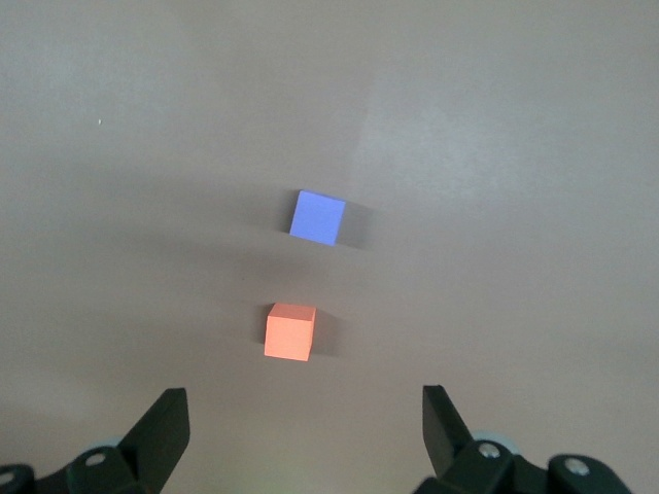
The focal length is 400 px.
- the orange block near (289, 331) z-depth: 22 inches
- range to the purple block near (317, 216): 21 inches
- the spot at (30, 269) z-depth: 25 inches
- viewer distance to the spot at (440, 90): 21 inches
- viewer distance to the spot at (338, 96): 22 inches
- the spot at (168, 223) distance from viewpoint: 24 inches
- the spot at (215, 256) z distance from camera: 24 inches
